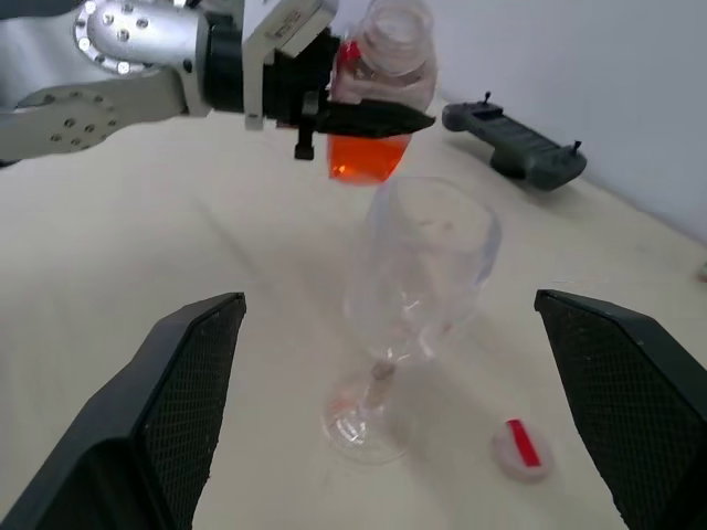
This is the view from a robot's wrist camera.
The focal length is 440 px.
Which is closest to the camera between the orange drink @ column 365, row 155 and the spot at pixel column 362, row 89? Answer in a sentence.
The spot at pixel column 362, row 89 is closest.

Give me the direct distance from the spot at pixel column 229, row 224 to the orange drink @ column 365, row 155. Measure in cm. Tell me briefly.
~20.2 cm

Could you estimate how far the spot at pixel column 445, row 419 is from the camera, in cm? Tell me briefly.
Close to 30.3 cm.

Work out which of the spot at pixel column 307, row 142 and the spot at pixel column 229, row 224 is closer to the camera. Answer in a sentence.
The spot at pixel column 307, row 142 is in front.

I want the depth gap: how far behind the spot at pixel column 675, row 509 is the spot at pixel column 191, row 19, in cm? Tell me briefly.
16.5 cm.

